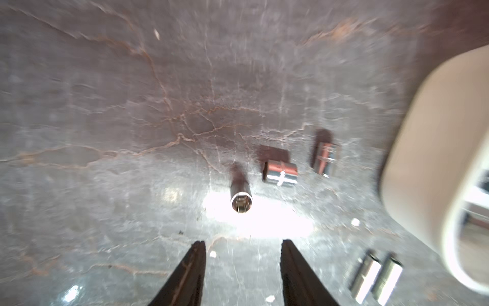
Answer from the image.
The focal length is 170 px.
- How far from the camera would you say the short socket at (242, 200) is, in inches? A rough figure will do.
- Close to 5in.
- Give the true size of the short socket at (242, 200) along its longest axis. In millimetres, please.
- close to 27mm
